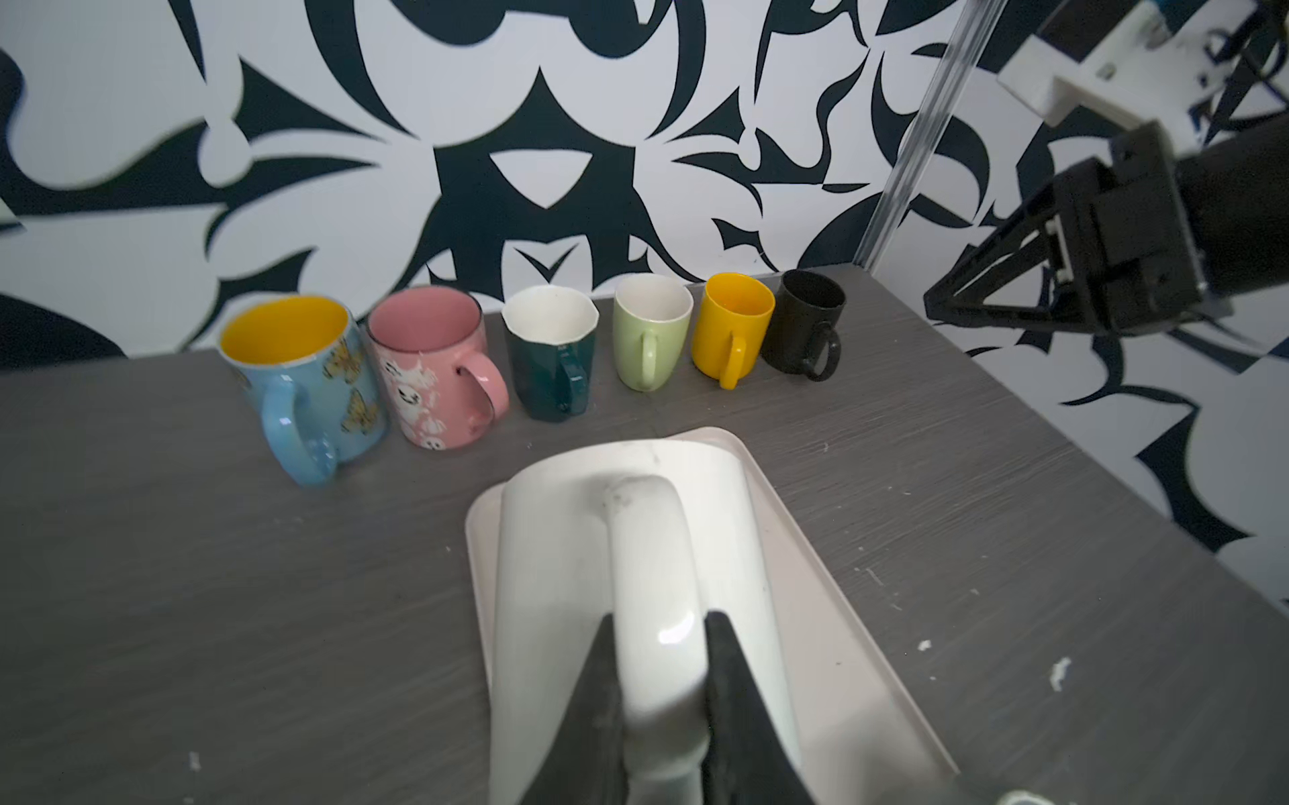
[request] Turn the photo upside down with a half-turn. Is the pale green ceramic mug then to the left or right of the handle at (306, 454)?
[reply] left
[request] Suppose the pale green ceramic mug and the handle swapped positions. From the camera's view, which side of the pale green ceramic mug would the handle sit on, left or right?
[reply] right
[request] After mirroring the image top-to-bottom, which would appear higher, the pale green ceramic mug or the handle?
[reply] the handle
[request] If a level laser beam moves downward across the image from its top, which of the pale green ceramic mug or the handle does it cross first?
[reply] the pale green ceramic mug
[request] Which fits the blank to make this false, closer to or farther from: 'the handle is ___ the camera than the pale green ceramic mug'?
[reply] farther from
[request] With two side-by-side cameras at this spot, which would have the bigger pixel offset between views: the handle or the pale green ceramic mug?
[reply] the handle
